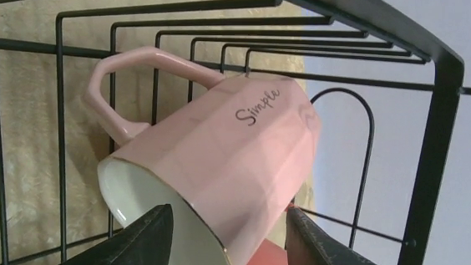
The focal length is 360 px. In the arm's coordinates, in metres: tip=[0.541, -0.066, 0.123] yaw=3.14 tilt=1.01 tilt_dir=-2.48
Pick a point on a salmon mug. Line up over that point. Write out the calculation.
Salmon mug: at (218, 161)
Where the gripper would land: (228, 214)
Gap right in the image ≈ 0.006 m (measured in the arm's xy plane; from this camera angle, the point appears left of the landing spot)
Gap up in the image ≈ 0.019 m
Image right, in the arm's axes = (cos(yaw), sin(yaw)) = (cos(3.14), sin(3.14)) = (-1.000, 0.002)
Image up, in the arm's axes = (-sin(yaw), cos(yaw)) = (-0.002, -1.000)
Move = gap right · image right + gap up · image up = 0.006 · (-1.000, 0.002) + 0.019 · (-0.002, -1.000) = (-0.006, -0.019) m
Target = tip + move = (0.541, -0.066) + (-0.006, -0.019) = (0.535, -0.085) m
Length of the move = √((-0.006)² + (-0.019)²) = 0.01992 m
Lined up before the move (within 0.02 m)? 0.01992 < 0.02, so yes
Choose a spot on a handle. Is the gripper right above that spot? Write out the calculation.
Handle: at (122, 128)
Where the gripper would land: (228, 214)
Gap right in the image ≈ -0.011 m
Gap up in the image ≈ 0.030 m
Image right, in the arm's axes = (cos(yaw), sin(yaw)) = (cos(3.14), sin(3.14)) = (-1.000, 0.002)
Image up, in the arm's axes = (-sin(yaw), cos(yaw)) = (-0.002, -1.000)
Move = gap right · image right + gap up · image up = -0.011 · (-1.000, 0.002) + 0.030 · (-0.002, -1.000) = (0.011, -0.030) m
Target = tip + move = (0.541, -0.066) + (0.011, -0.030) = (0.552, -0.096) m
Length of the move = √(0.011² + (-0.030)²) = 0.032 m
Lined up (within 0.02 m)? 0.032 ≥ 0.02, so no
